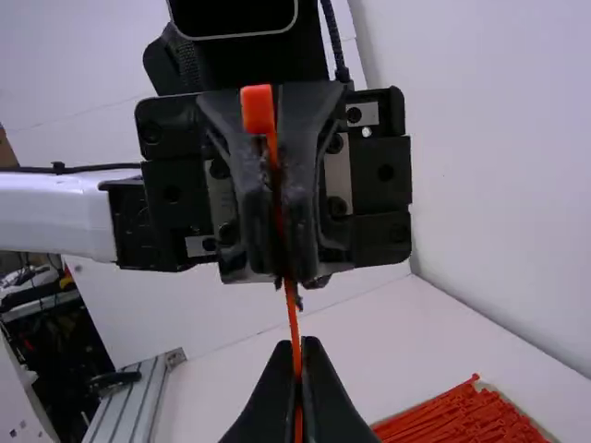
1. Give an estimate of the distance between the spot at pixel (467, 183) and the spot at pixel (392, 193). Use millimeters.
Around 609 millimeters.
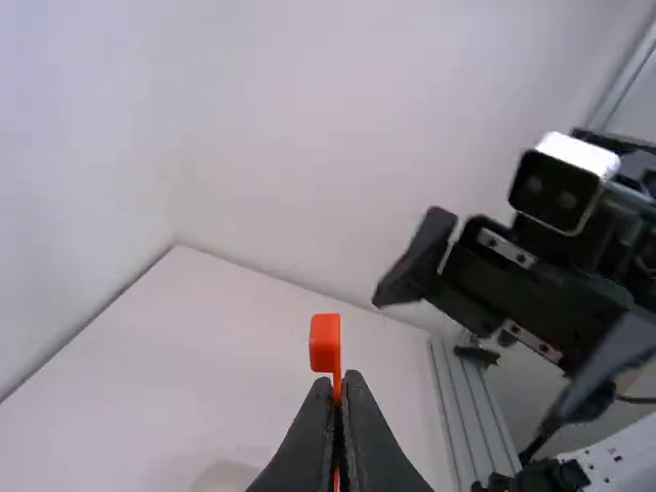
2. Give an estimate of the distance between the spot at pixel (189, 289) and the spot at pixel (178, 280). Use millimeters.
Around 37 millimeters.
